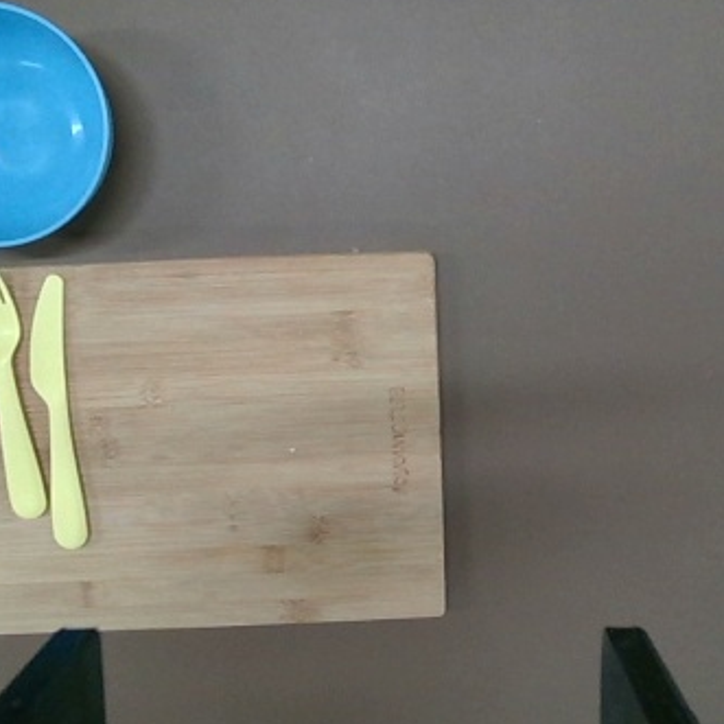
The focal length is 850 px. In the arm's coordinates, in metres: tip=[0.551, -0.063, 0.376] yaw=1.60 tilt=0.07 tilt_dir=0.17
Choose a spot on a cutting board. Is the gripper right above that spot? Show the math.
Cutting board: pixel (257, 394)
Going straight down, the gripper lands at: (385, 335)
Gap right in the picture ≈ -0.081 m
Gap up in the picture ≈ -0.036 m
Picture right, in the arm's axes = (cos(yaw), sin(yaw)) = (cos(1.60), sin(1.60)) = (-0.029, 1.000)
Picture up, in the arm's axes = (-sin(yaw), cos(yaw)) = (-1.000, -0.029)
Move = gap right × picture right + gap up × picture up = -0.081 × (-0.029, 1.000) + (-0.036) × (-1.000, -0.029) = (0.038, -0.080) m
Target = tip + move = (0.551, -0.063) + (0.038, -0.080) = (0.589, -0.143) m
Length of the move = √(0.038² + (-0.080)²) = 0.089 m
Lined up (within 0.02 m)? 0.089 ≥ 0.02, so no
